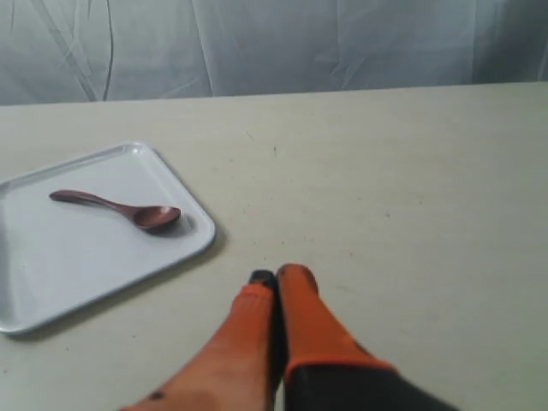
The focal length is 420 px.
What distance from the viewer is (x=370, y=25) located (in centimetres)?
70.8

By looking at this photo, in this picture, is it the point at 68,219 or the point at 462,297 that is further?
the point at 68,219

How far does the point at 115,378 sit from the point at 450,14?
2.247 feet

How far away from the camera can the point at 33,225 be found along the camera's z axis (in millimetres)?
447

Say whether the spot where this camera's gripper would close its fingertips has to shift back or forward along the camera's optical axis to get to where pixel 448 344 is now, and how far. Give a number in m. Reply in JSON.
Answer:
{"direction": "forward", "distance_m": 0.174}

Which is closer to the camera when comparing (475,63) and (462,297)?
(462,297)

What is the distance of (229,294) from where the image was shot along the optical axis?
34.7cm

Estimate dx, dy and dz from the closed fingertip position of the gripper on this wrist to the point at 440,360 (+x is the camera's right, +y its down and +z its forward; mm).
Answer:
(111, 82, 165)

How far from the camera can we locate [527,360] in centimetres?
27.9

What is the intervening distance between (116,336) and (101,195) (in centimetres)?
20.4

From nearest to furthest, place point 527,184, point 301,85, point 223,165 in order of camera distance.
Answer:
point 527,184
point 223,165
point 301,85

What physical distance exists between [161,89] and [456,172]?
0.588 meters

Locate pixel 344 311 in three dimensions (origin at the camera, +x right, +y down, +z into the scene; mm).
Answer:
(55, 94, 323)

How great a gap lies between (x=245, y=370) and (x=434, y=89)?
0.640 meters

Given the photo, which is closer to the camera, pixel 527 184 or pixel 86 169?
pixel 527 184

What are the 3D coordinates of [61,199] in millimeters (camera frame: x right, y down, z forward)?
(-238, 14, 479)

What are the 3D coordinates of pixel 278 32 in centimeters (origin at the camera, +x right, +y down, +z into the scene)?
(1.0, -27.0, 73.4)

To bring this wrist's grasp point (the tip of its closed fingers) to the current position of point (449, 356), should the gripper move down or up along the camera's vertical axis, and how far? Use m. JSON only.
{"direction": "down", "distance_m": 0.080}

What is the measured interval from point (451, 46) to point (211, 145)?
44.5cm

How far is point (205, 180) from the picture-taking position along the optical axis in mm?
490

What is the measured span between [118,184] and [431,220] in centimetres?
34.6

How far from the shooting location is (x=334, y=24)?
715mm

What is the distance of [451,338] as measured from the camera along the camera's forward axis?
0.297 metres

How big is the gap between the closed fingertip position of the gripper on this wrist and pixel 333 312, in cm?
21.7

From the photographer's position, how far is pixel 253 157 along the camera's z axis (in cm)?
52.1

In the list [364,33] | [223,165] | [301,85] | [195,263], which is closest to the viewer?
[195,263]

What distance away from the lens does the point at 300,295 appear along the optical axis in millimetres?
98
